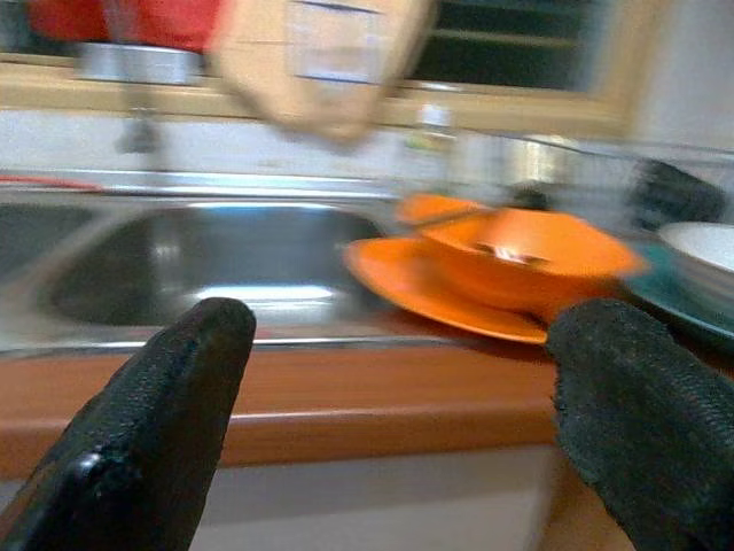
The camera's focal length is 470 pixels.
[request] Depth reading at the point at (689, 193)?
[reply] Roughly 568 millimeters
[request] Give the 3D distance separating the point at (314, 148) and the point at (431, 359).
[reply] Roughly 502 millimeters
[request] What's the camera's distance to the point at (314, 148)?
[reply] Roughly 722 millimeters
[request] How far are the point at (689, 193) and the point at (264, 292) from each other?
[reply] Roughly 579 millimeters
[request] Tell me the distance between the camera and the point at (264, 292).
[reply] Roughly 684 millimeters
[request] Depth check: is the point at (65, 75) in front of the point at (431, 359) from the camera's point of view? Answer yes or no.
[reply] No
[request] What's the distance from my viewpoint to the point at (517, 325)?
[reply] Roughly 339 millimeters
